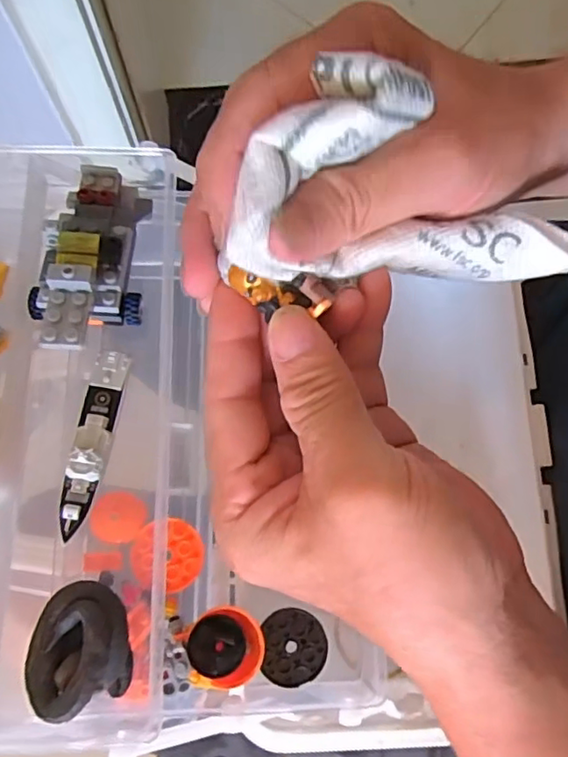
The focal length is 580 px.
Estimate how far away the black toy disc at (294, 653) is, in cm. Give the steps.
Opposite edges: (294, 607), (294, 688)
Physical size: about 3.5 cm
Size in pixels = 688 - 607 = 81 px
Depth = focal length * physical size / size in pixels = 580 * 3.5 / 81 = 25.1 cm
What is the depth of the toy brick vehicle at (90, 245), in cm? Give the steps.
Opposite edges: (99, 166), (80, 347)
Physical size: about 7.4 cm
Size in pixels = sqrt((99 - 80)^2 + (347 - 166)^2) = 182 px
Depth = focal length * physical size / size in pixels = 580 * 7.4 / 182 = 23.6 cm
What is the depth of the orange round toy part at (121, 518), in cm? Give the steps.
Opposite edges: (89, 517), (147, 517)
Physical size: about 2.6 cm
Size in pixels = 147 - 89 = 58 px
Depth = focal length * physical size / size in pixels = 580 * 2.6 / 58 = 26.0 cm
